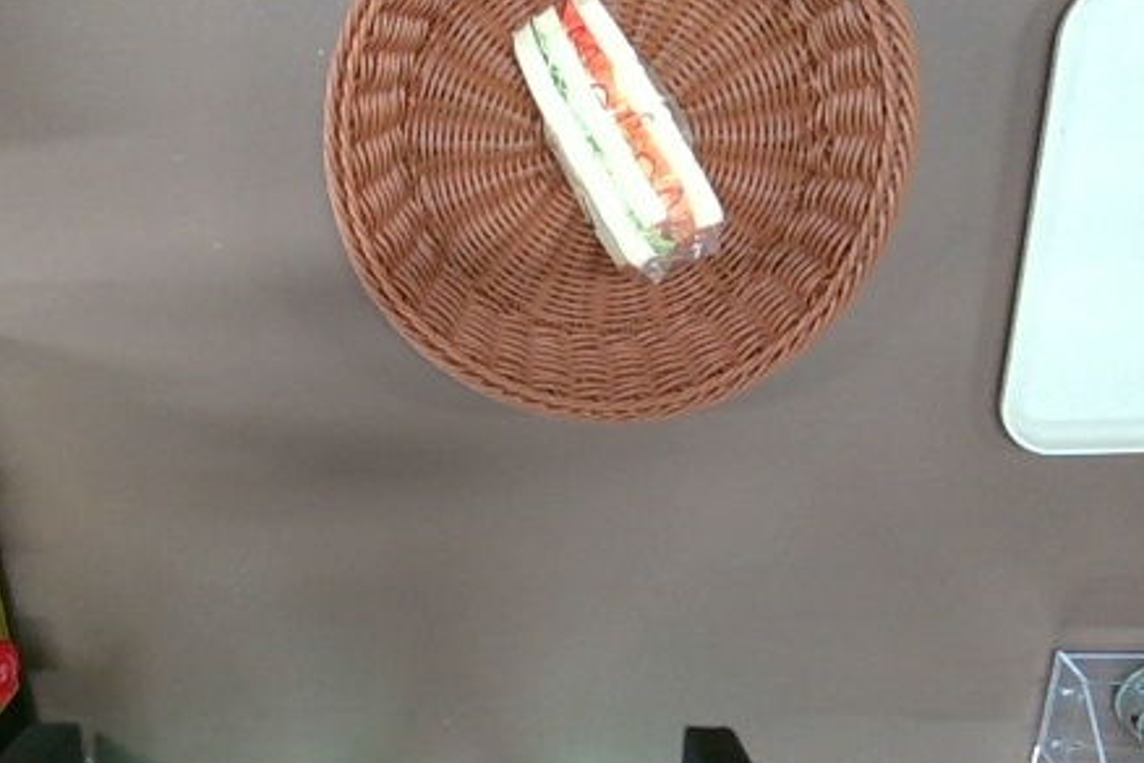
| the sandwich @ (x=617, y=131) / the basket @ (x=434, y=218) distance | 13 cm |
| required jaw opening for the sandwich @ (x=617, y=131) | 5 cm |
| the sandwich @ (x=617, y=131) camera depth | 47 cm |
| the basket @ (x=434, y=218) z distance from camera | 56 cm |
